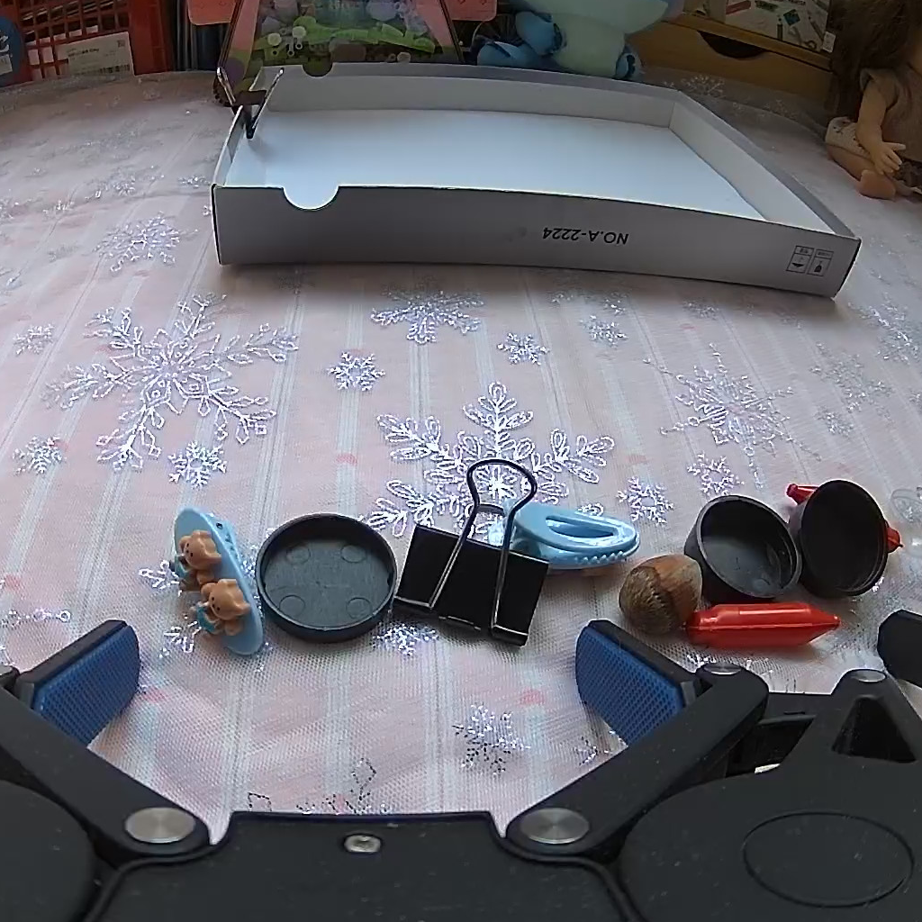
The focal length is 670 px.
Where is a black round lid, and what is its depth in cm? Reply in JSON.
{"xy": [322, 569], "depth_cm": 16.3}
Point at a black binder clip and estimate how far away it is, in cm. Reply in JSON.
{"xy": [447, 573], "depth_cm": 15.6}
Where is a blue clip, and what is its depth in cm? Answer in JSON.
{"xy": [573, 540], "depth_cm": 16.0}
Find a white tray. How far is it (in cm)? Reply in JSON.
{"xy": [363, 163], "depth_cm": 33.6}
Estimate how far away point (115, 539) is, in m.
0.171
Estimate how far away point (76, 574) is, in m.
0.164
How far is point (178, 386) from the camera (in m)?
0.213
